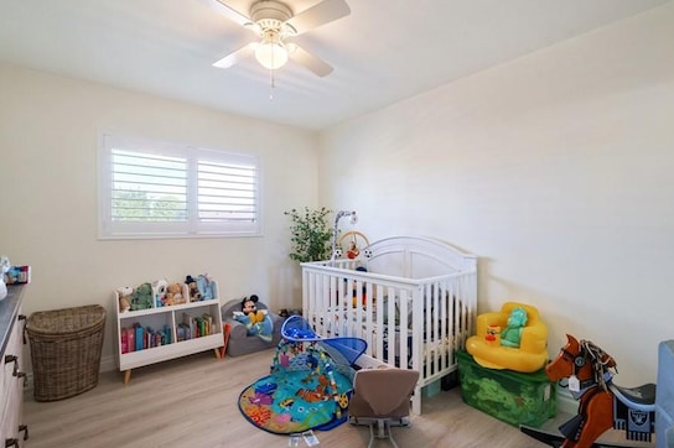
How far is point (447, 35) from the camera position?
6.92ft

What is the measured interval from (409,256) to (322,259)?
124cm

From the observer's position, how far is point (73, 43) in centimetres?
221

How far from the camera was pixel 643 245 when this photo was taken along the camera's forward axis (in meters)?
1.89

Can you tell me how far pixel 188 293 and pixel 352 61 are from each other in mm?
2561

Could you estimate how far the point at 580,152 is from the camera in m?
2.13

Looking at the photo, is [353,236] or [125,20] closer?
[125,20]

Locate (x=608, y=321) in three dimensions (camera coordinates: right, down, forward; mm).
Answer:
(1756, 631, 2003)

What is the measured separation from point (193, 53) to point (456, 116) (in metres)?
2.18

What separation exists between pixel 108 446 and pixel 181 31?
258cm

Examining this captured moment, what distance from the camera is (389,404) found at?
1.59 metres

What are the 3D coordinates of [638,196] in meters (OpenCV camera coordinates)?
(1.84, -0.17, 1.91)

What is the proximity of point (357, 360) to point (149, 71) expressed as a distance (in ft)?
9.40

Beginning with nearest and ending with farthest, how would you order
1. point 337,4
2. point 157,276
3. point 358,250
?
1. point 337,4
2. point 157,276
3. point 358,250

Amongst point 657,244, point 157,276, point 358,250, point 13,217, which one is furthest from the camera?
point 358,250

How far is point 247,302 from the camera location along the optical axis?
11.3 ft

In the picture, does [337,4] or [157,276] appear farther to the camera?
[157,276]

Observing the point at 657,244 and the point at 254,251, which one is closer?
the point at 657,244

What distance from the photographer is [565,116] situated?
220cm

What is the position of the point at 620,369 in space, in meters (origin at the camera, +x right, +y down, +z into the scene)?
(1.80, 0.93, 1.97)

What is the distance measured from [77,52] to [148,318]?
2268 millimetres

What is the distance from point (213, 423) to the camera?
6.72 feet

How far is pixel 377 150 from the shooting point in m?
3.56
